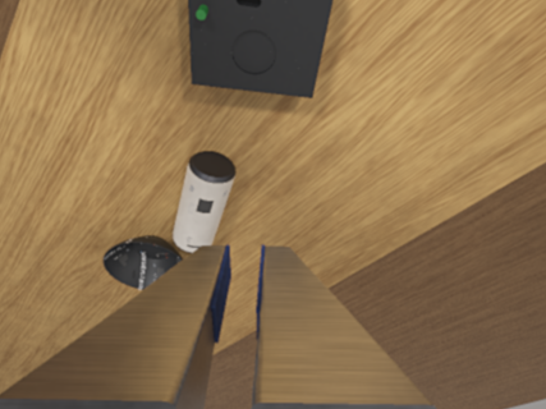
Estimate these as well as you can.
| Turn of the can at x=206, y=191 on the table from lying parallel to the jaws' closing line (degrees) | 71 deg |
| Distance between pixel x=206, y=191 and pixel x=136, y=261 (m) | 0.227 metres |
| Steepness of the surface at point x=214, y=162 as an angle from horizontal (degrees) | 90 deg |
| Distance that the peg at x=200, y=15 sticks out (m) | 0.013 metres |
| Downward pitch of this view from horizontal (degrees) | 45 deg |
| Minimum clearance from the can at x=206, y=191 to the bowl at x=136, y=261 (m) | 0.017 metres |
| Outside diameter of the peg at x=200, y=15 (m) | 0.007 metres |
